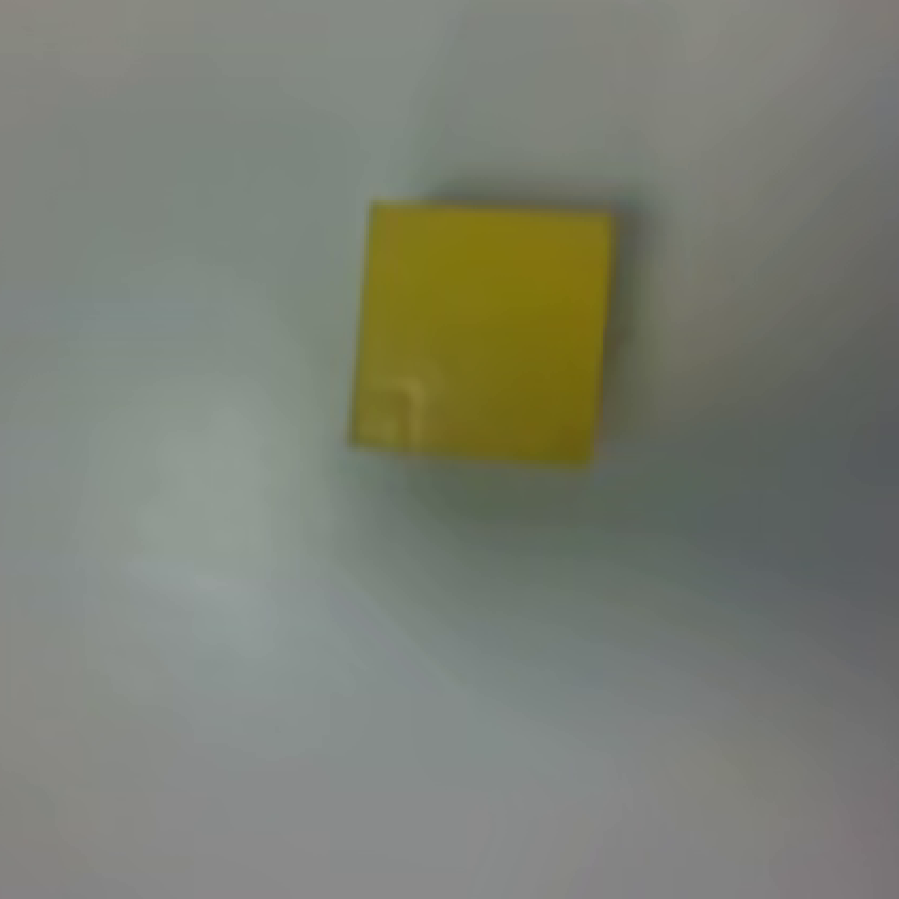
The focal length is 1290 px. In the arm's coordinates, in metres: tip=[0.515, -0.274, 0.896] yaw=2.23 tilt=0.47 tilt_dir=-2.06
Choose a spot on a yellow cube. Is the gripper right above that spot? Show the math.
Yellow cube: at (484, 301)
Where the gripper would land: (463, 570)
Offset right in the image: about 0.006 m
Offset up in the image: about 0.047 m
Image right, in the arm's axes = (cos(yaw), sin(yaw)) = (cos(2.23), sin(2.23)) = (-0.612, 0.790)
Image up, in the arm's axes = (-sin(yaw), cos(yaw)) = (-0.790, -0.612)
Move = offset right * image right + offset up * image up = 0.006 * (-0.612, 0.790) + 0.047 * (-0.790, -0.612) = (-0.041, -0.024) m
Target = tip + move = (0.515, -0.274) + (-0.041, -0.024) = (0.474, -0.298) m
Distance to move = sqrt((-0.041)^2 + (-0.024)^2) = 0.048 m
Lined up (within 0.02 m)? 0.048 >= 0.02, so no
